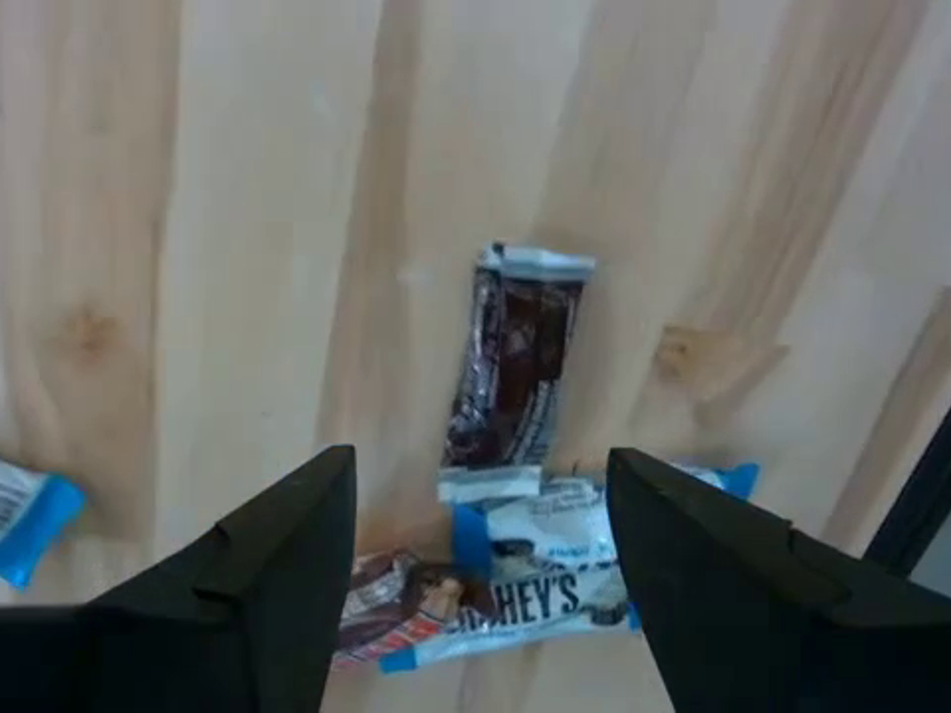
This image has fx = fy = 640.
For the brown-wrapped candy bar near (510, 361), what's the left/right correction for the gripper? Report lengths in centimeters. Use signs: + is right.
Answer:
1.2
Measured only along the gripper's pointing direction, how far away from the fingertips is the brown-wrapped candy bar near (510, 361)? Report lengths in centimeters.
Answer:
6.2
